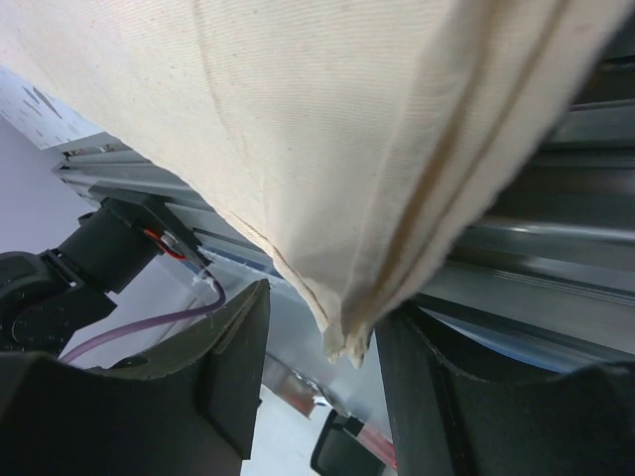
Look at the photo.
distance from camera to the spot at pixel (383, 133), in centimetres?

7.6 centimetres

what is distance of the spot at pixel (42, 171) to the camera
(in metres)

0.536 metres

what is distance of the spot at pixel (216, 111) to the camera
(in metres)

0.113 metres

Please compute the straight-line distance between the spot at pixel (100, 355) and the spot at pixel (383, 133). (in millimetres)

676 millimetres

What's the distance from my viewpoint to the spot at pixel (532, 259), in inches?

3.3 inches

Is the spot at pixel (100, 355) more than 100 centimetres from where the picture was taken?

no

